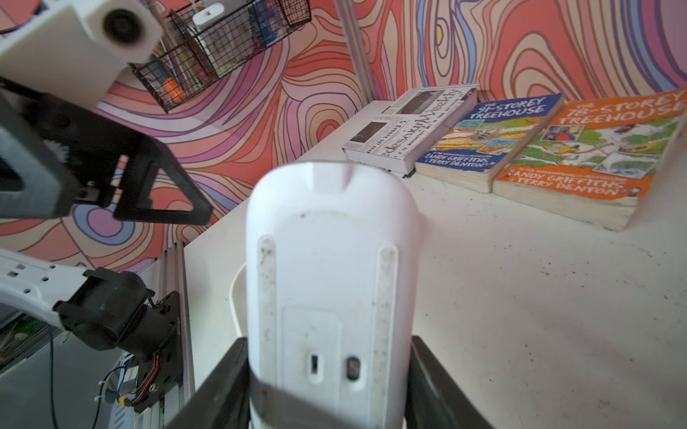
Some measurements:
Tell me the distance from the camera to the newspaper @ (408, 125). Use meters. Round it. 0.51
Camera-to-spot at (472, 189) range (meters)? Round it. 0.37
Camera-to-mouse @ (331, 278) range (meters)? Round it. 0.07
